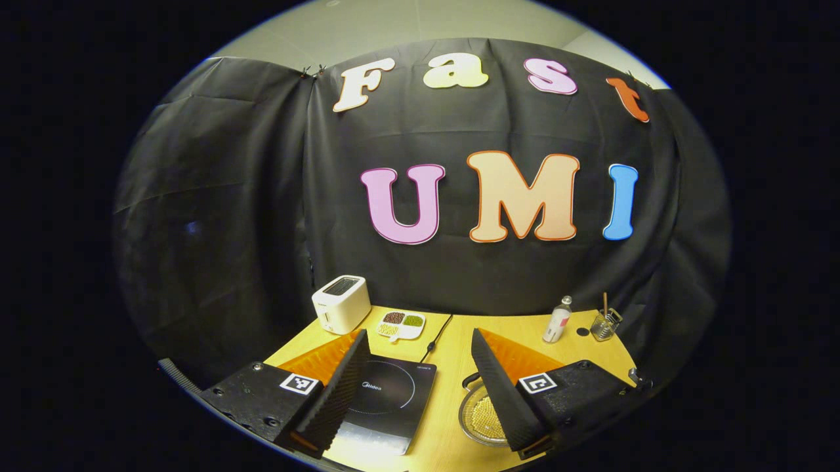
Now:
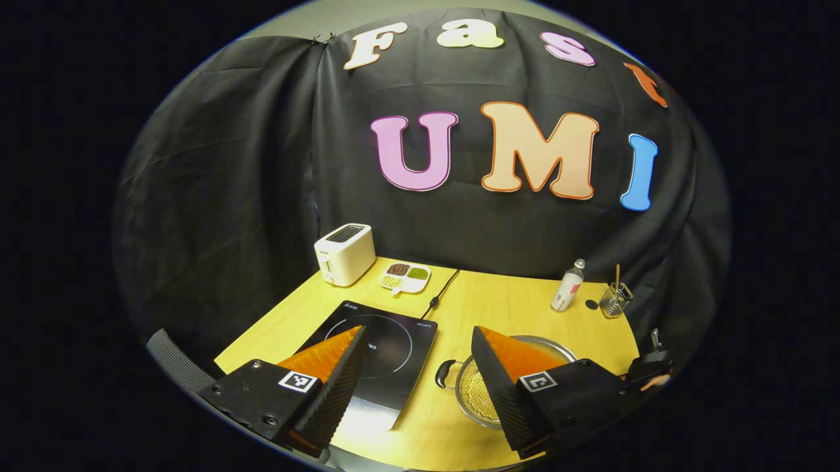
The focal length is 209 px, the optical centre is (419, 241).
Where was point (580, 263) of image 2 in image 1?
[567, 300]
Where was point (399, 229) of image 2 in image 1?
[393, 280]
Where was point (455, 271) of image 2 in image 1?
[449, 316]
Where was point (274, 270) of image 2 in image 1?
[272, 317]
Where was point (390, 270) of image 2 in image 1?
[386, 319]
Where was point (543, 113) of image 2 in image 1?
[525, 158]
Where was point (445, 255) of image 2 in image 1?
[438, 301]
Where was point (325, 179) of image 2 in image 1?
[318, 229]
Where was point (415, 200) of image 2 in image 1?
[407, 253]
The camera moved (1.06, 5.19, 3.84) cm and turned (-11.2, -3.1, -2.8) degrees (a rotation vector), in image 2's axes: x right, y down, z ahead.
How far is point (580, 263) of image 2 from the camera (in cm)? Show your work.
In image 1: (567, 300)
Lens distortion: too large to triangulate
Depth ~ 42.6 cm
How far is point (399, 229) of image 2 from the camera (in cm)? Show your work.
In image 1: (393, 280)
Lens distortion: small
Corrected for the turn = (393, 280) rotated by (11.2, 3.1, 2.8) degrees = (404, 238)
Shift in y = 238 - 229 = 9 px, too small to triangulate
Depth ~ 72.8 cm
